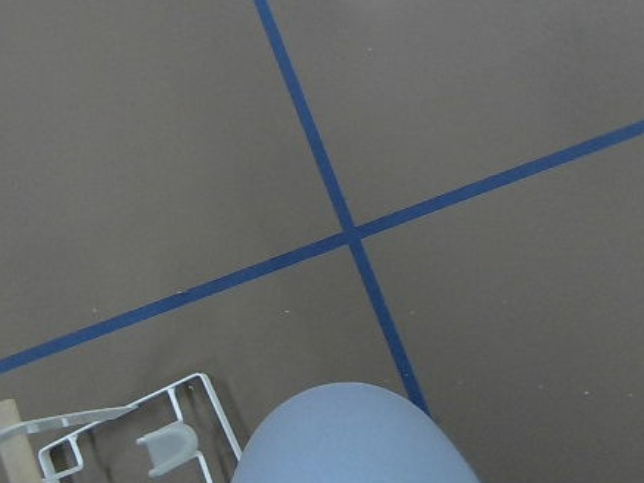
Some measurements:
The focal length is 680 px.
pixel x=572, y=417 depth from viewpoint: 48.6 cm
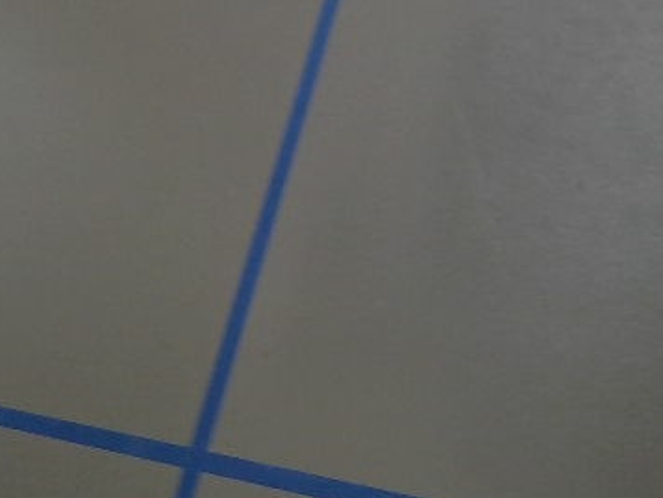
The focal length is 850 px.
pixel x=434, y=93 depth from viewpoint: 46.7 cm
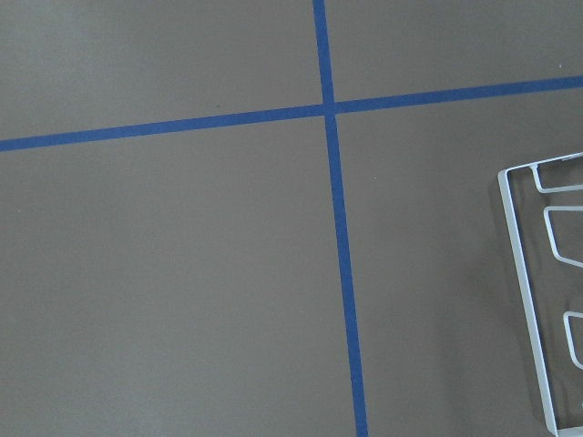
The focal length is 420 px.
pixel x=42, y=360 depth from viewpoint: 38.8 cm
